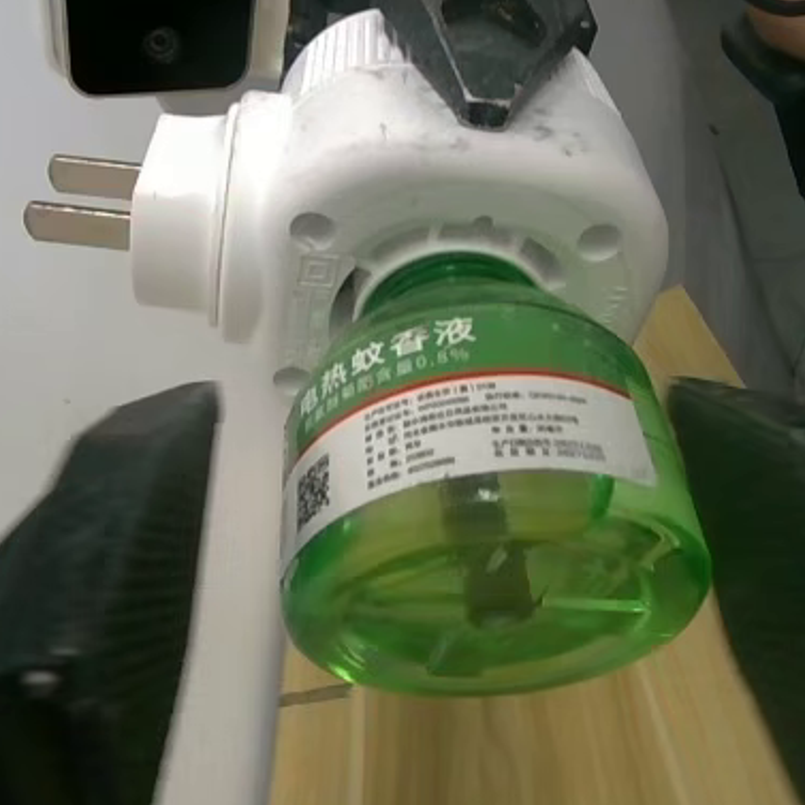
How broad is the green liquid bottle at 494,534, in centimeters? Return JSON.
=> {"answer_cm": 3.9}
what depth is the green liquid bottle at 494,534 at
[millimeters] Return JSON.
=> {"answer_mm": 76}
